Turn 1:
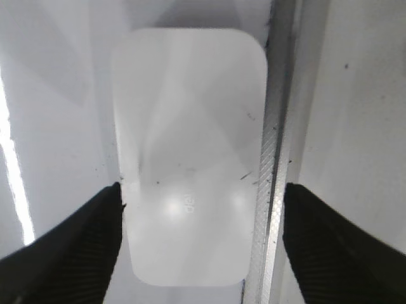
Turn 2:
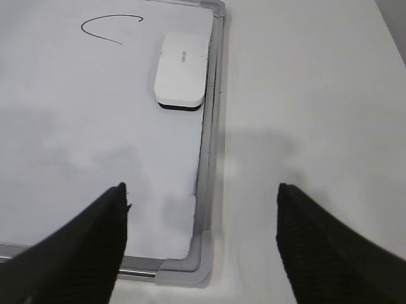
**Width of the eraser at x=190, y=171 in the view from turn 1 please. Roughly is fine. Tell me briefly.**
Close to 0.06 m.

